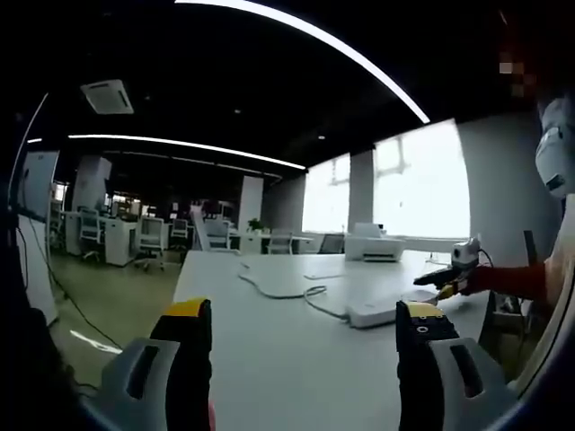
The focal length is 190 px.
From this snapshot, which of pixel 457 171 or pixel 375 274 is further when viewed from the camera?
pixel 457 171

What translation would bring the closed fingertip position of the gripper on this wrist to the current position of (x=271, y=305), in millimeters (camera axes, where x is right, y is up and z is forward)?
(-61, -154, 266)

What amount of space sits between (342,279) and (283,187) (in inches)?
223.87

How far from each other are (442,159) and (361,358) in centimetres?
300.9

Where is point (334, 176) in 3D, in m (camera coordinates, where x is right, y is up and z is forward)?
(0.806, 0.894, 4.251)

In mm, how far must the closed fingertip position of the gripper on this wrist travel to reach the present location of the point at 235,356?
170

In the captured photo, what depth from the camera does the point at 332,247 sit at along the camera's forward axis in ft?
9.743

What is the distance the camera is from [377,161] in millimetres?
3224

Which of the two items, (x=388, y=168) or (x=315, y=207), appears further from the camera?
(x=315, y=207)

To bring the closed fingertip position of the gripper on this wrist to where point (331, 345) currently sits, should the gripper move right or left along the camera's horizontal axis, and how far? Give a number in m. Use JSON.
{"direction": "right", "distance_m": 0.052}

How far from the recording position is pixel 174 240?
451.0 centimetres

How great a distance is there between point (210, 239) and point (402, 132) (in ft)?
12.114

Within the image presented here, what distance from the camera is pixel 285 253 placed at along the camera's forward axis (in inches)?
140.91

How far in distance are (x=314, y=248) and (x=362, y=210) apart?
1.389 metres

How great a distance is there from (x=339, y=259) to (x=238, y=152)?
352.8 centimetres

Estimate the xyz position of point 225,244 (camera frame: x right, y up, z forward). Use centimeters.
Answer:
(-122.7, -49.0, 295.8)

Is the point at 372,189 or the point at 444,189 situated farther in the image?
the point at 372,189

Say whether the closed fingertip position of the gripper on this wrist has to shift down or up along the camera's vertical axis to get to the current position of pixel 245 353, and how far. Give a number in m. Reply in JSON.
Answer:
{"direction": "down", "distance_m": 0.137}

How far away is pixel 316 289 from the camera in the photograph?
0.545m

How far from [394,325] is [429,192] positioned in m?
2.761

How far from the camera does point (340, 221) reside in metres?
3.942

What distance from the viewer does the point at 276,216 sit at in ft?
20.944

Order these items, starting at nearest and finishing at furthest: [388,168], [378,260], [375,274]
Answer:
[375,274], [378,260], [388,168]

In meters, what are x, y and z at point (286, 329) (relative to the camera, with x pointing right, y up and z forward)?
(-0.023, -0.199, 0.284)

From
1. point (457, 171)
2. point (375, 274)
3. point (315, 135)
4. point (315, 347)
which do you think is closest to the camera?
point (315, 347)

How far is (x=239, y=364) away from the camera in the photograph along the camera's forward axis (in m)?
0.171

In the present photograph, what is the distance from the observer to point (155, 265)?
276.6 cm
